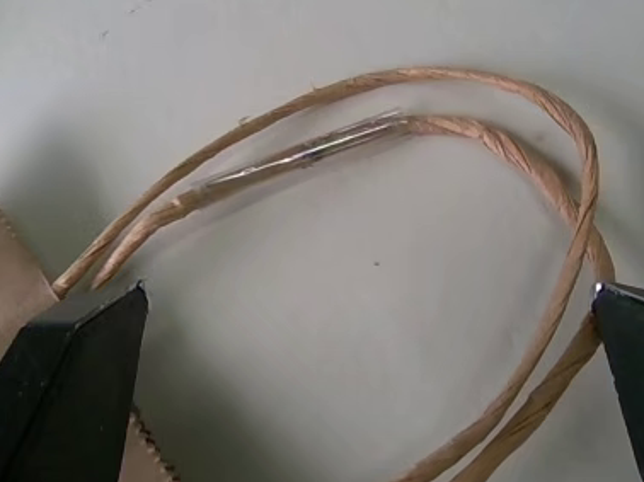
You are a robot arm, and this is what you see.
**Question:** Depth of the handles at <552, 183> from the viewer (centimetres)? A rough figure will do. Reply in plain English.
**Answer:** From where the picture was taken, the handles at <552, 183> is about 12 cm away.

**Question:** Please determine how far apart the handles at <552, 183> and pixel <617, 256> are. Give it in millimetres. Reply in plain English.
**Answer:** Between the handles at <552, 183> and pixel <617, 256>, the distance is 17 mm.

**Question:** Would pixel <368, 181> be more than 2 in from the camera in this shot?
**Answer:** Yep.

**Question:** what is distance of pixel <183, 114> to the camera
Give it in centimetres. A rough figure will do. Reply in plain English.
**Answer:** Pixel <183, 114> is at a depth of 16 cm.

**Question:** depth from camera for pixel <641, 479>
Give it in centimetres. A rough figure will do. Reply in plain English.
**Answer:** The z-distance from the camera to pixel <641, 479> is 10 cm.

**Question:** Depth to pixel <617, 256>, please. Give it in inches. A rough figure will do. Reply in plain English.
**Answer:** The estimated depth of pixel <617, 256> from the camera is 5 in.

